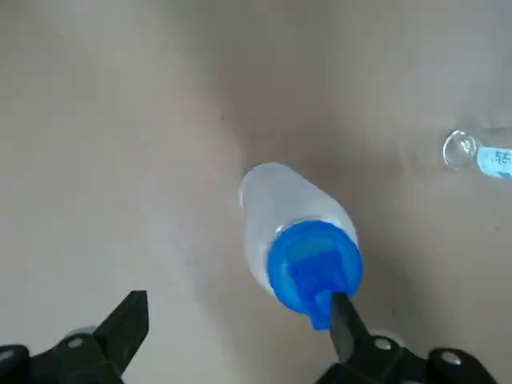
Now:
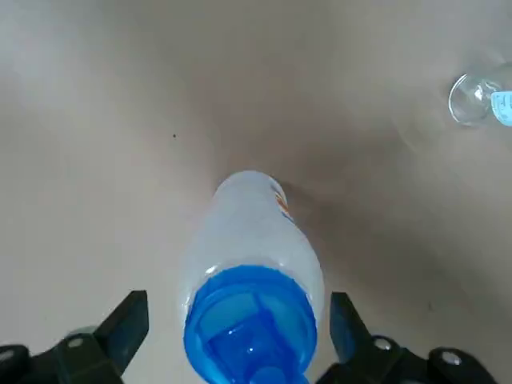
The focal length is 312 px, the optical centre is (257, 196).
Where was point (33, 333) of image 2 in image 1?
[39, 268]
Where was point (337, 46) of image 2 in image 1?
[369, 82]
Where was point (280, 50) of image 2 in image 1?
[325, 72]
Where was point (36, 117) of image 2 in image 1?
[103, 73]
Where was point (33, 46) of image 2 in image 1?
[120, 13]
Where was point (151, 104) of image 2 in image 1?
[208, 88]
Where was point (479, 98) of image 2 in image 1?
[466, 151]
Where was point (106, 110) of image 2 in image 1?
[167, 82]
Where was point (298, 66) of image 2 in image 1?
[336, 89]
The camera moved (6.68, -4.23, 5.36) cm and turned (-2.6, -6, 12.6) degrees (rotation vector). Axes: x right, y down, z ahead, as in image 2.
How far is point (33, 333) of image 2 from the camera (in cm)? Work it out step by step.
Same point in image 1: (39, 268)
Lens distortion: small
Without the rotation = (39, 268) rotated by (2.6, 6, -12.6) degrees = (104, 288)
Disparity in x = 104 − 33 = 71 px
Pixels from centre = 104 − 257 = -153 px
Depth = (focal length × move right − pixels from centre × move ahead) ÷ disparity = (312 × 6.68 − (-153) × 5.36) ÷ 71 = (2084.16 − (-820.08)) ÷ 71 = 2904.24 ÷ 71 = 40.9 cm
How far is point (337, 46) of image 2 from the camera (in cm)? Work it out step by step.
Same point in image 1: (369, 82)
Lens distortion: small
Without the rotation = (369, 82) rotated by (2.6, 6, -12.6) degrees = (378, 34)
Disparity in x = 378 − 337 = 41 px
Pixels from centre = 378 − 257 = 121 px
Depth = (focal length × move right − pixels from centre × move ahead) ÷ disparity = (312 × 6.68 − 121 × 5.36) ÷ 41 = (2084.16 − 648.56) ÷ 41 = 1435.6 ÷ 41 = 35.0 cm
